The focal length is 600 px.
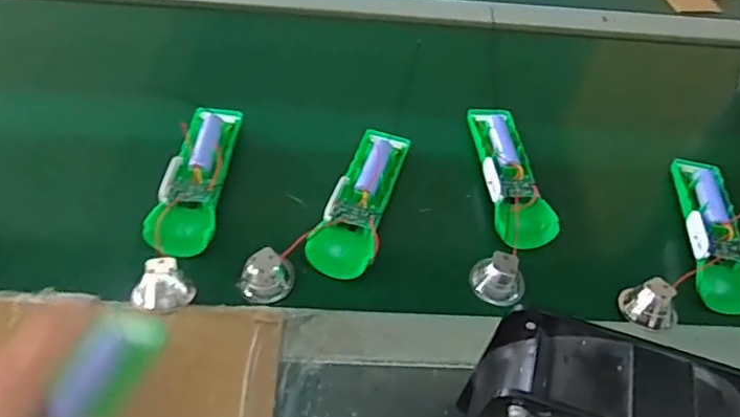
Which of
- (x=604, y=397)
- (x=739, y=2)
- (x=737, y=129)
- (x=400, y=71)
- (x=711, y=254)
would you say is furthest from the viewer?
(x=400, y=71)

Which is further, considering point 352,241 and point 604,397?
point 352,241

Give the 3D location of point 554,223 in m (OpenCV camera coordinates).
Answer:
(0.149, 0.012, 0.489)

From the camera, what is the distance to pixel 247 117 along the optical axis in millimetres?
923

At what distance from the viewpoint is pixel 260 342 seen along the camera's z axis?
420mm

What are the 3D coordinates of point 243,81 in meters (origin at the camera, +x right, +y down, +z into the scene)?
(-0.193, -0.193, 0.909)

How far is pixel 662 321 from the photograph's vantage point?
1.483 feet

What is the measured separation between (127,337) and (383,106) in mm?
656

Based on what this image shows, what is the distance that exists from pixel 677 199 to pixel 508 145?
0.16m

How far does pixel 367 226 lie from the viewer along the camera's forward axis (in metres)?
0.48

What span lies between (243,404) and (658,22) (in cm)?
58.9

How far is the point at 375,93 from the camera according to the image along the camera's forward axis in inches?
36.69

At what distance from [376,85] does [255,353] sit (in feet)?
1.95

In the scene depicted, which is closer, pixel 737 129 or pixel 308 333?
pixel 308 333

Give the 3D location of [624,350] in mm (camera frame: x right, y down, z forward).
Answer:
(121, 68, 289)

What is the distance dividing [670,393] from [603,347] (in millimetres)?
34

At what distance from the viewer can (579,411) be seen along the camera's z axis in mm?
274

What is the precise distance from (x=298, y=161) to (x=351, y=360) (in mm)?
564

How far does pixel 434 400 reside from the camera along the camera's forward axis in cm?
41.7

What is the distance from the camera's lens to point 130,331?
35.1 cm

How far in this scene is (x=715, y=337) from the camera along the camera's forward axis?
0.44 m

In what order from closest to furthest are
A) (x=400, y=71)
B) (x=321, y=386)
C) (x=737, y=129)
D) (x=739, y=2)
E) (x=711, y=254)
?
(x=321, y=386)
(x=711, y=254)
(x=739, y=2)
(x=737, y=129)
(x=400, y=71)

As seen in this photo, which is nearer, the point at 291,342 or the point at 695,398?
the point at 695,398
